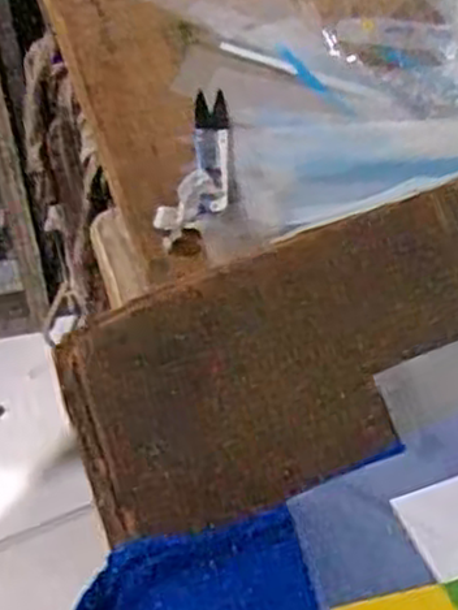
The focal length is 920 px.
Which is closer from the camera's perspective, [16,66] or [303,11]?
[303,11]

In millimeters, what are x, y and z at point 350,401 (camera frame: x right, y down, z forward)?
(83, 64, 631)

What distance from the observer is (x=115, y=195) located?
757 mm

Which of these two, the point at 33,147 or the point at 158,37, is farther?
the point at 33,147

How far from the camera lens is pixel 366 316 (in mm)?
650

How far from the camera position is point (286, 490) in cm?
61.1

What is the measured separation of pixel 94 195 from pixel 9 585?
75.1cm

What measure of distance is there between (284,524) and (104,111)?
39.3cm

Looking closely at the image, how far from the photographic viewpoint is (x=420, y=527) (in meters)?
0.60

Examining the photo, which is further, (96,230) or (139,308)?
(96,230)

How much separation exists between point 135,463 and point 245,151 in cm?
27.1

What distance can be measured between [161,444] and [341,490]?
12.2 centimetres

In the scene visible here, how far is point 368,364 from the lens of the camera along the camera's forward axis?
637mm

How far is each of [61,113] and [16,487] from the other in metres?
0.80

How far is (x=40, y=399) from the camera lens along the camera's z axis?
1.45m

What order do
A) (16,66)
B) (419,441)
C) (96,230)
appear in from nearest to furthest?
(419,441)
(96,230)
(16,66)

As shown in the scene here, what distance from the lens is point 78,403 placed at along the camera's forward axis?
64.4cm

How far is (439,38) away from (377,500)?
0.42m

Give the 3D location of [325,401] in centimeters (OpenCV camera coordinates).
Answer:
(6.6, 6.4, 63.3)

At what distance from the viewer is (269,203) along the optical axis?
28.91 inches

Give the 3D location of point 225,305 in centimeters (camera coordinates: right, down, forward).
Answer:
(-0.2, -0.1, 66.0)

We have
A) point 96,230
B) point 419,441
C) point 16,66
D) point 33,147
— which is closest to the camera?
point 419,441

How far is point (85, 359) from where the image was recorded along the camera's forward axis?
2.148ft
